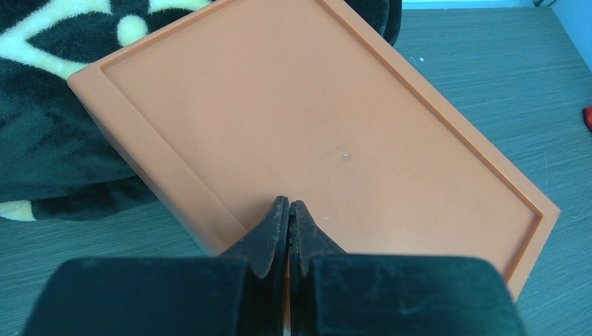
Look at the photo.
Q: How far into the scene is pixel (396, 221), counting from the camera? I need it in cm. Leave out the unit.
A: 16.4
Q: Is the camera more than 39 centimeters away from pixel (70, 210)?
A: No
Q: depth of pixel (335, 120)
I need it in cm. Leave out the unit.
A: 17.5
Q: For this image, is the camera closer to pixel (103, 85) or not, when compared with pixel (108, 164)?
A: Yes
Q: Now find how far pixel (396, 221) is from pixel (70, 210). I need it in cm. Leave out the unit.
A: 30.1
